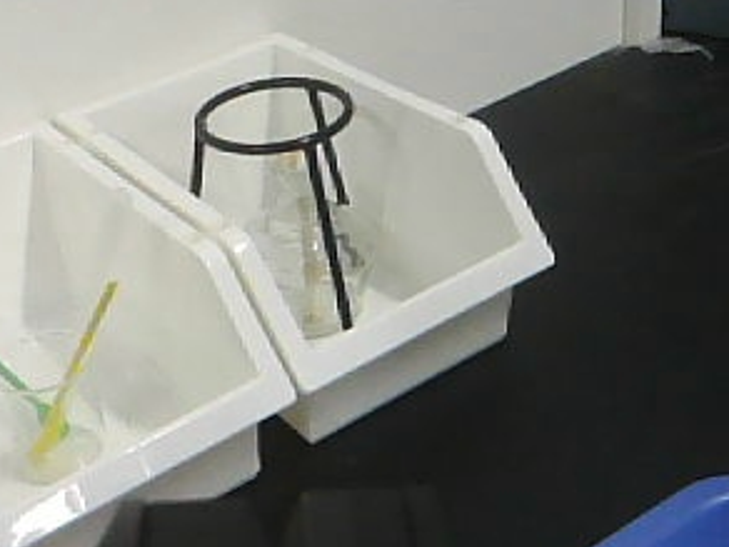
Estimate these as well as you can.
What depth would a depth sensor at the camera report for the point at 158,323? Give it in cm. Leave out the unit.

58.6

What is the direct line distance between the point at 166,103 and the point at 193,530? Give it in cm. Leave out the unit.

61.6

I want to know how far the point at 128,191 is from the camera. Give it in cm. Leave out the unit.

59.1

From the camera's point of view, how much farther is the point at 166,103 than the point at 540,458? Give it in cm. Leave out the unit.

12.5

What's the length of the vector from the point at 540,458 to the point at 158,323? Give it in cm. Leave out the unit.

19.0

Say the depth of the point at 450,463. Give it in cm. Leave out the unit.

57.7

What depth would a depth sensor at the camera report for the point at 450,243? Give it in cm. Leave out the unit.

65.5

